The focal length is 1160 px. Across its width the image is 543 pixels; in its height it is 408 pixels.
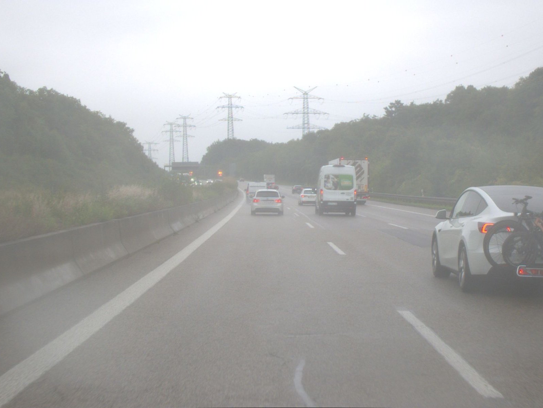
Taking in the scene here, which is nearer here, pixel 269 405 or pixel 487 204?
pixel 269 405

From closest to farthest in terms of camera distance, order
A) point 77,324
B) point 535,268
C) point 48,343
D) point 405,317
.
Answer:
point 48,343 → point 77,324 → point 405,317 → point 535,268

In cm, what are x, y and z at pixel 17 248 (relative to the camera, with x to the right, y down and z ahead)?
(-312, 54, 1431)

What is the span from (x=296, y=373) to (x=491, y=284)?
19.7 feet

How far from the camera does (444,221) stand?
15054 millimetres

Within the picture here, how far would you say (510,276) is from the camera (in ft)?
49.8

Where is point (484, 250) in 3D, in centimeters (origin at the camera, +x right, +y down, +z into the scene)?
(296, 64, 1618)

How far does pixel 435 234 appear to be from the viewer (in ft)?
49.8

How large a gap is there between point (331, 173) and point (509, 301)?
4642 cm

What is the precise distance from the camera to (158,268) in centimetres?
2215

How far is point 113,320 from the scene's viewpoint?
13.6m

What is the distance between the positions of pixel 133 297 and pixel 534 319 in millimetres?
5572

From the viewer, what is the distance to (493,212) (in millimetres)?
14874

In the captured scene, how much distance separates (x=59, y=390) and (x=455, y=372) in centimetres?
337

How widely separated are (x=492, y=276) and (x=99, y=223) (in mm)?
9155

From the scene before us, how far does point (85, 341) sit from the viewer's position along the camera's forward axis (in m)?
11.6

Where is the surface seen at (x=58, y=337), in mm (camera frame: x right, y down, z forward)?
(-2186, 1353, 11964)

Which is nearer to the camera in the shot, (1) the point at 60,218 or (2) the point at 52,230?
(2) the point at 52,230

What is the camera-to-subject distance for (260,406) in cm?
825

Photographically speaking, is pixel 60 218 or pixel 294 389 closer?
pixel 294 389

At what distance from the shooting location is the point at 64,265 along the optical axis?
17173 millimetres

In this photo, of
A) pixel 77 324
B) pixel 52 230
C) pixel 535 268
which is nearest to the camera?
pixel 77 324

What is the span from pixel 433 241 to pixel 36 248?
5185mm
